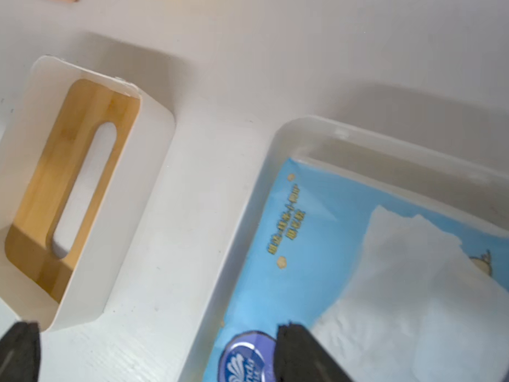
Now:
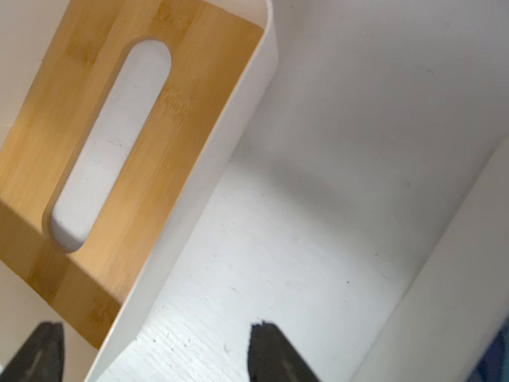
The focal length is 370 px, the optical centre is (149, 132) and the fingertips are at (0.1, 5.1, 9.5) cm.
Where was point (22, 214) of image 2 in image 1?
[34, 238]
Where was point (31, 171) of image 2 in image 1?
[40, 208]
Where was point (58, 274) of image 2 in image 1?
[54, 273]
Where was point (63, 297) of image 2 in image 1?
[58, 288]
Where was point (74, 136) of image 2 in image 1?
[65, 183]
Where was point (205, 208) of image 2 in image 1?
[140, 220]
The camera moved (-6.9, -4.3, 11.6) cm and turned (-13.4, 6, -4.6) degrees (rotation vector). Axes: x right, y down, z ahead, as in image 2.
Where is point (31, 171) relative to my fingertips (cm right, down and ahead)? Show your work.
In image 1: (40, 208)
Lens distortion: small, but non-square pixels can throw off triangulation
Estimated depth ≈ 21.3 cm
Right of the camera = (x − centre x) × depth / focal length = (31 − 149) × 21.3 / 370 = -6.8 cm
Down from the camera = (y − centre y) × depth / focal length = (171 − 132) × 21.3 / 370 = 2.2 cm
From the fingertips = (right, down, depth) − fingertips = (-6.8, 2.2, 21.3) − (0.1, 5.1, 9.5) = (-6.9, -2.9, 11.8) cm
Would the fingertips close on that exact spot? no
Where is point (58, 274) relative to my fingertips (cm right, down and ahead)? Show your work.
In image 1: (54, 273)
Lens distortion: small
Corrected for the turn = (54, 273) rotated by (13.4, -6, 4.6) degrees = (11, 174)
Parallax in y = 174 − 274 = -100 px
Pixels from centre = 174 − 132 = 42 px
Depth = (focal length × move down − pixels from centre × move ahead) / parallax = (370 × (-4.3) − 42 × 11.6) / (-100) = (-1591 − 487.2) / (-100) = -2078.2 / (-100) = 20.8 cm
Right of the camera ≈ -5.2 cm
Down from the camera ≈ 7.4 cm
From the fingertips = (right, down, depth) − fingertips = (-5.2, 7.4, 20.8) − (0.1, 5.1, 9.5) = (-5.3, 2.3, 11.3) cm
Would the fingertips close on that exact spot? no
